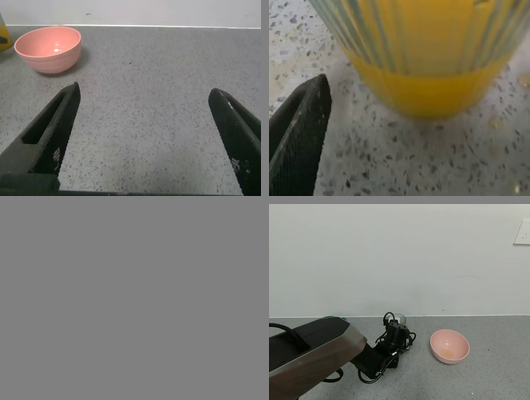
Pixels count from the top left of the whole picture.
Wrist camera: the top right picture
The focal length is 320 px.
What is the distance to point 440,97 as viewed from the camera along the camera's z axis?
0.385 feet

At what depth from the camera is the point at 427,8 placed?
0.062 m

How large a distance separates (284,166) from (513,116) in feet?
0.356

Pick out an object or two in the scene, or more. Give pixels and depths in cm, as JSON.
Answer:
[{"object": "ribbed cup", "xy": [431, 28], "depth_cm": 6.9}]

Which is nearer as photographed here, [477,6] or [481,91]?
[477,6]

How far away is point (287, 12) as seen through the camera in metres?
0.184

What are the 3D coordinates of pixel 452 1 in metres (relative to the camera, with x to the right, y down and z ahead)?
(0.010, -0.018, 0.059)

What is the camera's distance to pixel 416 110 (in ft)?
0.454

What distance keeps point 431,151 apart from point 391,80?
2.21 inches

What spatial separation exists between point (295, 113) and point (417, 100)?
0.145 feet

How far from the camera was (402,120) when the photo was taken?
15.6 centimetres

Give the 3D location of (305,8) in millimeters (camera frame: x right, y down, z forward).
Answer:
(-53, -50, 184)

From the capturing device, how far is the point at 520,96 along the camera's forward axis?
0.155 metres

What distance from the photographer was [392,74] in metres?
0.100

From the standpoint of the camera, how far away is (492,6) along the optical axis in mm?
62

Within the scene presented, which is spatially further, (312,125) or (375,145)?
(375,145)

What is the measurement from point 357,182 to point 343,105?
3.8 centimetres

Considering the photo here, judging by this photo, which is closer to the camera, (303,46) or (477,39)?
(477,39)
